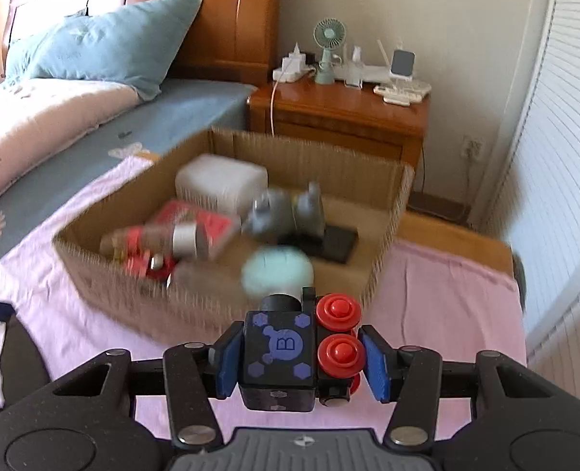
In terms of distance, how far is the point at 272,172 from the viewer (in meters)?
0.423

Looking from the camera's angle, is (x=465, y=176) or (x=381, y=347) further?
(x=465, y=176)

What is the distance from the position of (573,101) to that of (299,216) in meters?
0.754

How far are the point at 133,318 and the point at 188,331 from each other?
6.2 cm

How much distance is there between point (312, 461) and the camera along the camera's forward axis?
5.0cm

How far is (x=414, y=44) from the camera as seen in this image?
1003 millimetres

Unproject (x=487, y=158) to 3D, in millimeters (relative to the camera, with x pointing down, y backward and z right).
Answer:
(-283, -1136, 707)

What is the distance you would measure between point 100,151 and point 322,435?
2.692ft

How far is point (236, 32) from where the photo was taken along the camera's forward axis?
0.991 metres

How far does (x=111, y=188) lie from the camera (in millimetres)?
449

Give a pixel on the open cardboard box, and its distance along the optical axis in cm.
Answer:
(200, 303), 20.5 cm

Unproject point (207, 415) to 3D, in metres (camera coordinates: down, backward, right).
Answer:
(0.035, -0.063, -0.017)

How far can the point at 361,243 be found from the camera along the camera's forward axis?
0.344m

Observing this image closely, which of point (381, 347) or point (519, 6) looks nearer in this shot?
point (381, 347)

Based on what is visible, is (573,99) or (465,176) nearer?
(573,99)

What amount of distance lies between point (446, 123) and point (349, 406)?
1144 millimetres

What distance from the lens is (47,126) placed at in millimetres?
664

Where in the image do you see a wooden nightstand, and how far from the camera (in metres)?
[340, 110], 0.851 metres

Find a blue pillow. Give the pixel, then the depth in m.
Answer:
[109,43], 0.894 m

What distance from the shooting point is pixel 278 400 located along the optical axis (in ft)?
0.376
